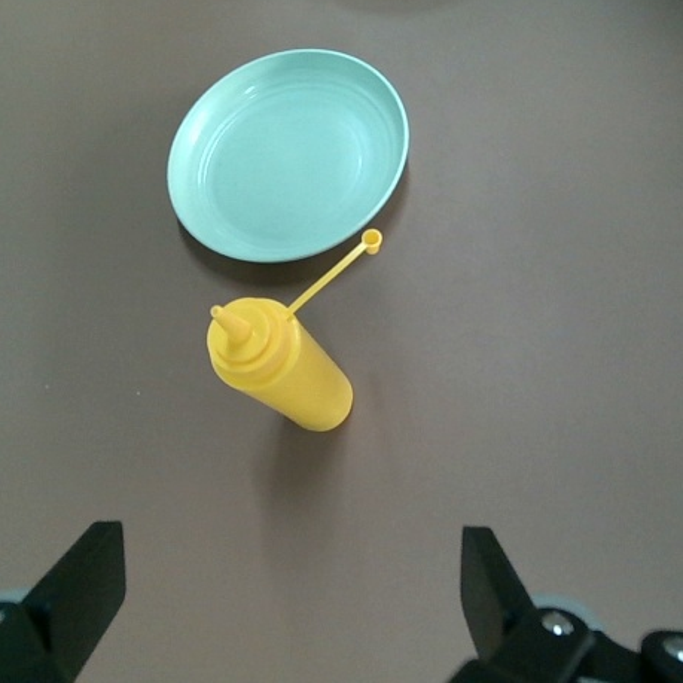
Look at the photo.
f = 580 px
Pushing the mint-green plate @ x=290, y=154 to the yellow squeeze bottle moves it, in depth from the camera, closer
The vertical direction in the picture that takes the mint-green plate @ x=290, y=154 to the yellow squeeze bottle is down.
